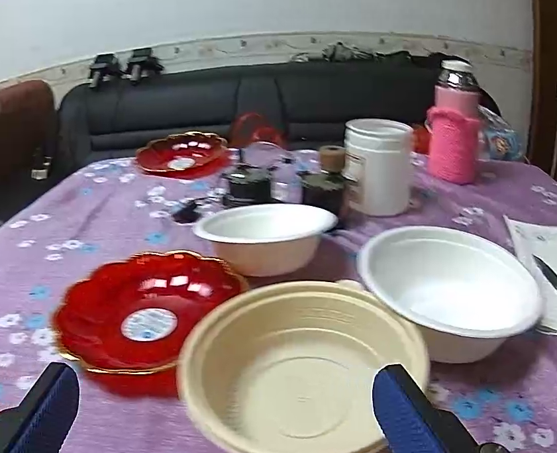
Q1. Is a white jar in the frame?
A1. Yep

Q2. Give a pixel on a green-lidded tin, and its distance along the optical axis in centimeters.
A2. Not found

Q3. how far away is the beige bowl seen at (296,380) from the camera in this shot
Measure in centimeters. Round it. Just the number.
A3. 27

